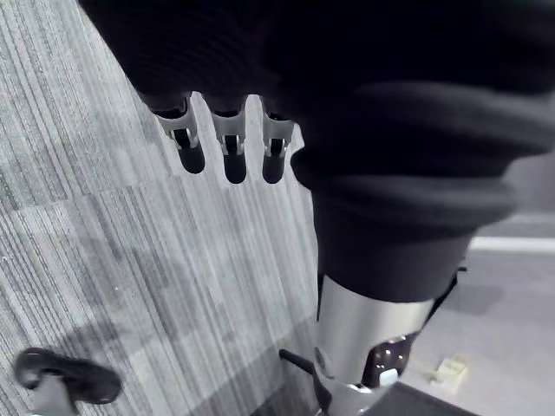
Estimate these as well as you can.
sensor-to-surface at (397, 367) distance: 9 cm.
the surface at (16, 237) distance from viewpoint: 44 cm.
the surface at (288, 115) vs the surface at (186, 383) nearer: The surface at (288, 115).
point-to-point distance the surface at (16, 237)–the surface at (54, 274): 9 cm.
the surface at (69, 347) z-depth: 48 cm.
